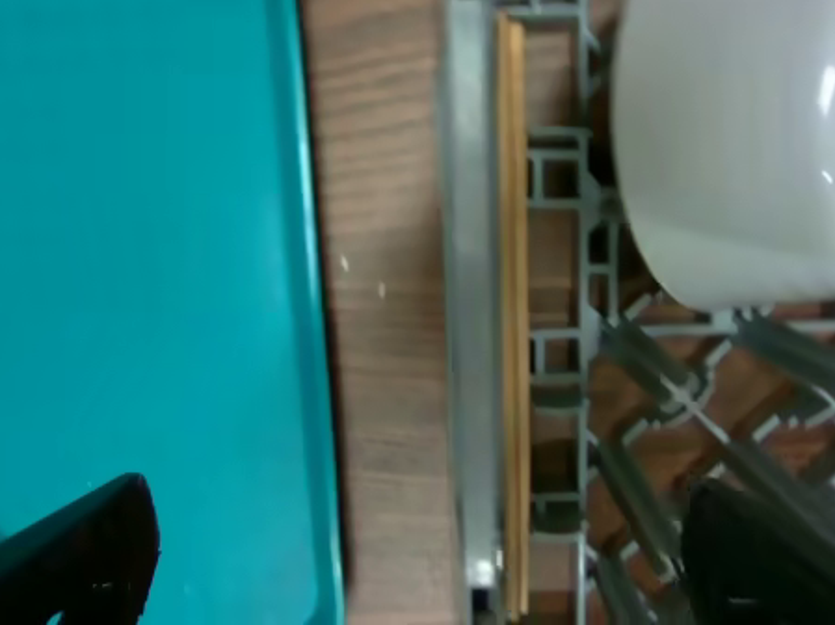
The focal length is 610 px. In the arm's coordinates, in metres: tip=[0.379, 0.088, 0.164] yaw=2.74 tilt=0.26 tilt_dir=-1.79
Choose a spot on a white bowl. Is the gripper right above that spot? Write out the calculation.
White bowl: pixel (795, 123)
Where the gripper would land: (438, 300)
Gap right in the picture ~ 0.075 m
Gap up in the picture ~ 0.062 m
Picture right, in the arm's axes = (cos(yaw), sin(yaw)) = (cos(2.74), sin(2.74)) = (-0.920, 0.391)
Picture up, in the arm's axes = (-sin(yaw), cos(yaw)) = (-0.391, -0.920)
Move = gap right * picture right + gap up * picture up = 0.075 * (-0.920, 0.391) + 0.062 * (-0.391, -0.920) = (-0.093, -0.028) m
New position = tip + move = (0.379, 0.088) + (-0.093, -0.028) = (0.286, 0.060) m
Distance to move = sqrt((-0.093)**2 + (-0.028)**2) = 0.097 m
Lined up (within 0.02 m)? 0.097 >= 0.02, so no
